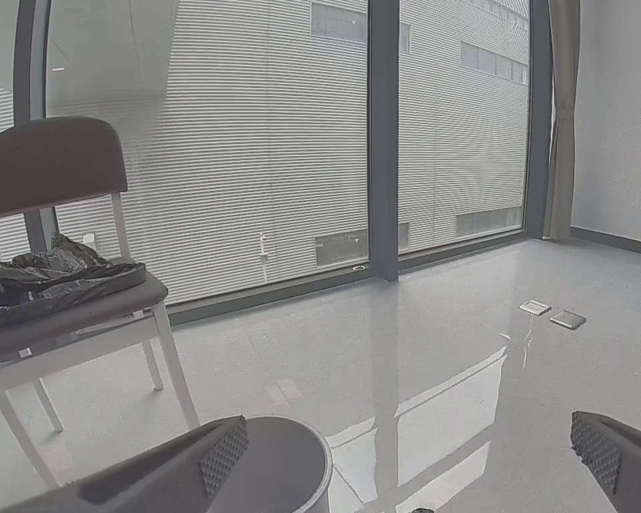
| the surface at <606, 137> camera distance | 189.8 cm. |
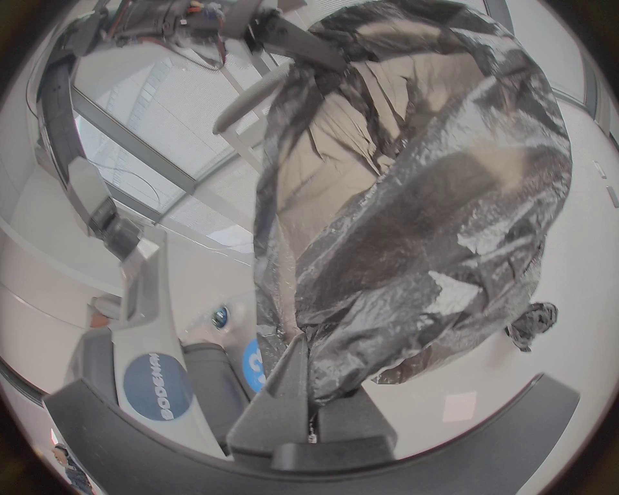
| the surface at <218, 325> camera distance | 28.7 cm. |
